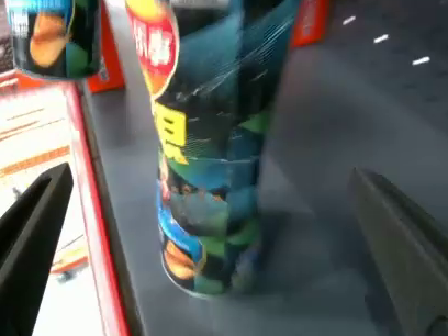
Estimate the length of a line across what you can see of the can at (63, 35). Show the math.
Actual size ≈ 6.0 cm
Edges: (11, 35), (99, 35)
Size in the image = 99 - 11 = 88 px
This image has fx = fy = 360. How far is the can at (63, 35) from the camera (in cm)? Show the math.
Depth = focal length × actual size / size in the image = 360 × 6.0 / 88 = 24.5 cm
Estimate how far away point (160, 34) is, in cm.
11.6
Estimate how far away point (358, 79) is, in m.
0.369
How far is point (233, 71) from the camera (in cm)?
12.0
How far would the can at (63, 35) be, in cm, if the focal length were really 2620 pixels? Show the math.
Depth = focal length × actual size / size in the image = 2620 × 6.0 / 88 = 178.6 cm
